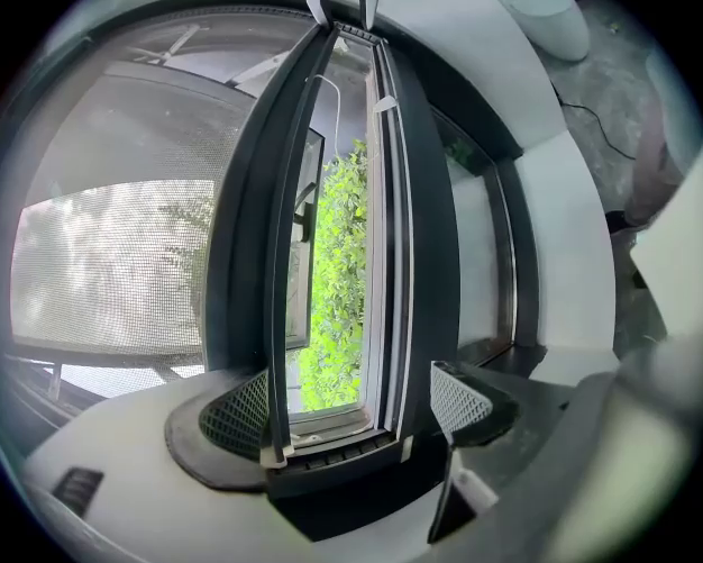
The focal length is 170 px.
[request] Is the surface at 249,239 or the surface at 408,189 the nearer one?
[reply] the surface at 249,239
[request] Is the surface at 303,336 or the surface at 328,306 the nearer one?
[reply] the surface at 303,336
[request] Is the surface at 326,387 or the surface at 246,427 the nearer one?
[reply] the surface at 246,427
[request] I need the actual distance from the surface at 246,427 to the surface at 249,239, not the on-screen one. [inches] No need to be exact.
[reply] 4 inches
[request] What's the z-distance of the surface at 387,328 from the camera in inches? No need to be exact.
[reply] 5 inches
